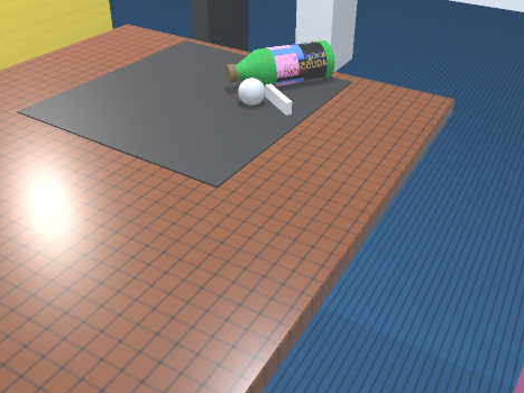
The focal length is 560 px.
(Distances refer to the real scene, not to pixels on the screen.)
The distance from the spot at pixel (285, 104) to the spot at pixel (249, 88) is 6.2 cm.
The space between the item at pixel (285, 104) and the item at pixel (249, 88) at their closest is 0.9 cm.
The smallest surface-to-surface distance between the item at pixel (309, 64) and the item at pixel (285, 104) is 1.0 cm.
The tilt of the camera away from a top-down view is 55°.
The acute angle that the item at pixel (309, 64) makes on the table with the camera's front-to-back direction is 66°.
